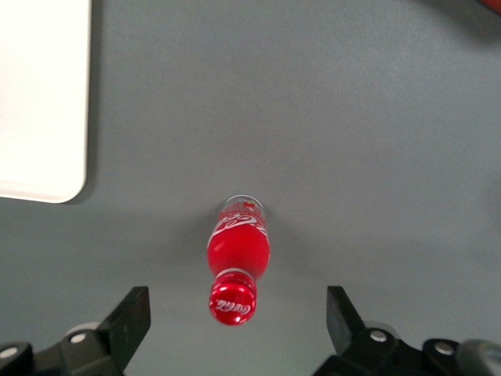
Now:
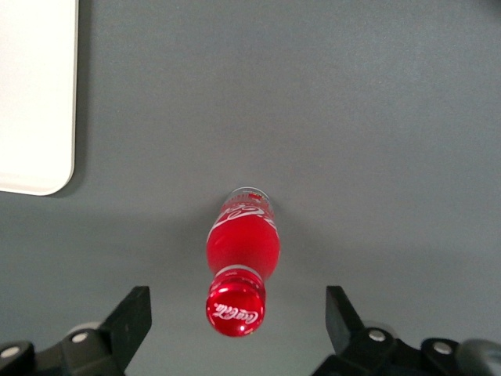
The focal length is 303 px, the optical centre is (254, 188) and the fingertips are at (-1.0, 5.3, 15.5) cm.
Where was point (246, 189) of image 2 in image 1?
[241, 198]
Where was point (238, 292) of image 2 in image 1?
[235, 290]
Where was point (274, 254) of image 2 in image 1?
[264, 258]
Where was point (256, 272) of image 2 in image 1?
[249, 274]
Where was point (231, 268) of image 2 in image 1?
[229, 271]
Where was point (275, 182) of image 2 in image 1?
[267, 190]
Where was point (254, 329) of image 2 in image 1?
[247, 319]
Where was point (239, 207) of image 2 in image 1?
[234, 216]
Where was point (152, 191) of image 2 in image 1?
[156, 198]
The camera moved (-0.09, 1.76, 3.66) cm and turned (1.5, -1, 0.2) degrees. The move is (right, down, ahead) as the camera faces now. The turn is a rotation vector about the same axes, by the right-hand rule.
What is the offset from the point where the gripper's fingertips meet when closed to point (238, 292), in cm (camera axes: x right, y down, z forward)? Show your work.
Same point in image 1: (235, 290)
Lens distortion: small
With the camera's turn undone = (235, 290) rotated by (-1.5, 1, -0.2) degrees = (241, 299)
Parallax in y = 299 - 292 = 7 px, too small to triangulate
Depth ≈ 14.1 cm
Right of the camera = (x - centre x) * depth / focal length = (238 - 254) * 14.1 / 303 = -0.7 cm
Down from the camera = (y - centre y) * depth / focal length = (292 - 188) * 14.1 / 303 = 4.8 cm
Offset = (right, down, depth) - fingertips = (-0.7, 4.8, 14.1) - (-1.0, 5.3, 15.5) = (0.3, -0.5, -1.4) cm
Between the fingers? yes
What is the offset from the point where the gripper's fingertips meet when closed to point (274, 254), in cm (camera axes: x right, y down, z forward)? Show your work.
Same point in image 1: (264, 258)
Lens distortion: small
With the camera's turn undone = (264, 258) rotated by (-1.5, 1, -0.2) degrees = (270, 266)
Parallax in y = 266 - 254 = 12 px
Pixels from centre = 266 - 188 = 78 px
Depth = (focal length * move down - pixels from centre * move ahead) / parallax = (303 * 1.76 - 78 * 3.66) / 12 = (533.28 - 285.48) / 12 = 247.8 / 12 = 20.7 cm
Right of the camera = (x - centre x) * depth / focal length = (274 - 254) * 20.7 / 303 = 1.4 cm
Down from the camera = (y - centre y) * depth / focal length = (254 - 188) * 20.7 / 303 = 4.5 cm
Offset = (right, down, depth) - fingertips = (1.4, 4.5, 20.7) - (-1.0, 5.3, 15.5) = (2.4, -0.8, 5.2) cm
Between the fingers? no
